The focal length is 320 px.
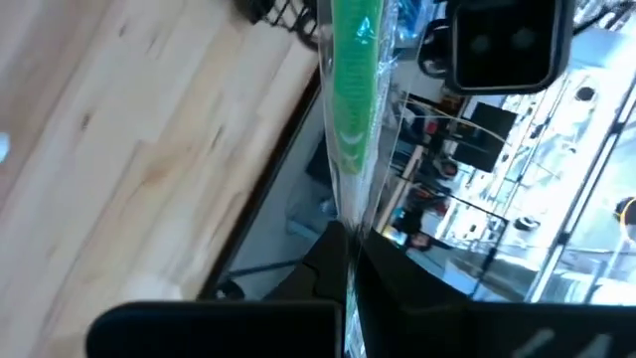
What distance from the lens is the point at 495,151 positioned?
3.27m

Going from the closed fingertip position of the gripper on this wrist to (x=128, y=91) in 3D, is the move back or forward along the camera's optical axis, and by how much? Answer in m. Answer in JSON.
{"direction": "forward", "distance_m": 0.162}

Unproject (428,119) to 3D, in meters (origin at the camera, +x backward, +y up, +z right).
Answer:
(-3.608, 0.675, 1.258)

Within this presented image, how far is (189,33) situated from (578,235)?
14.692 feet

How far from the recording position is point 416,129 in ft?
11.97

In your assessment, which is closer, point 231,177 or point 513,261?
point 231,177

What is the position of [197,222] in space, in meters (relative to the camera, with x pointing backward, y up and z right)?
(-0.438, -0.057, -0.162)

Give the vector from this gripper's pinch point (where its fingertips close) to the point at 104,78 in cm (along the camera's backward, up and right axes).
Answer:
(-14.0, 9.8, -17.6)

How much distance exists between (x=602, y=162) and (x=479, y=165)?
59.73 inches

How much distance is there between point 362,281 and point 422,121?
380.3cm

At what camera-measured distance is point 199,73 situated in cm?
32.9

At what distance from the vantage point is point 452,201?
3.88 m

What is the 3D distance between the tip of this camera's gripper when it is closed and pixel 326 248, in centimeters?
2.8

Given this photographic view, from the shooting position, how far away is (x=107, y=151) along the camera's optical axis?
279mm

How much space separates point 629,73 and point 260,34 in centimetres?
495.3

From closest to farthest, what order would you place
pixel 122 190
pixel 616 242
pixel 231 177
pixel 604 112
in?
pixel 122 190 → pixel 231 177 → pixel 616 242 → pixel 604 112

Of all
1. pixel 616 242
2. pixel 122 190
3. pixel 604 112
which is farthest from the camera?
pixel 604 112

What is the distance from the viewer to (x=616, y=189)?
11.338 ft

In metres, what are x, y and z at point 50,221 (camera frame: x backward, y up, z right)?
(-0.261, -0.034, -0.218)

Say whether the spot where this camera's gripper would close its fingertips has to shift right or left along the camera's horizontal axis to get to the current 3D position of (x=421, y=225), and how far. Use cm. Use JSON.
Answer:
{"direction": "right", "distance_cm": 108.8}

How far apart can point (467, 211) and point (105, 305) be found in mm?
4027

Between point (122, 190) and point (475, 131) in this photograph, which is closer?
point (122, 190)

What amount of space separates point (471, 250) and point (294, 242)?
2.15 m

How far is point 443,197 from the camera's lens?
146.08 inches

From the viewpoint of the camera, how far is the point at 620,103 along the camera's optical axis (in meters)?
3.58

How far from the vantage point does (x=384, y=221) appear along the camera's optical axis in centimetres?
311.2
